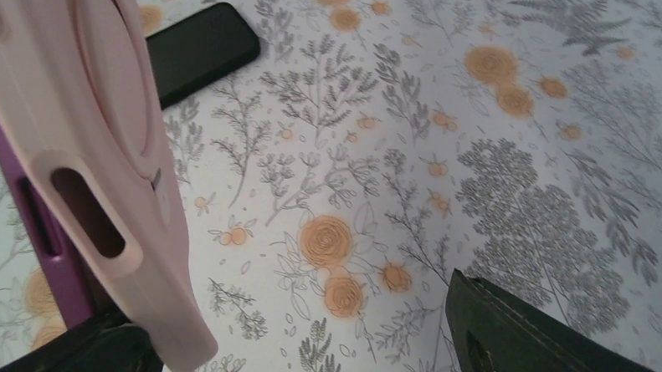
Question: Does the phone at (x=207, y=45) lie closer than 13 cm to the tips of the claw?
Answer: Nope

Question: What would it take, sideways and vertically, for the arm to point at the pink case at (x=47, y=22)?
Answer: Left by 4.5 cm; up by 6.9 cm

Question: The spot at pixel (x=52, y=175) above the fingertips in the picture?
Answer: Yep

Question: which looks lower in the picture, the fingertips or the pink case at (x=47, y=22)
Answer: The fingertips

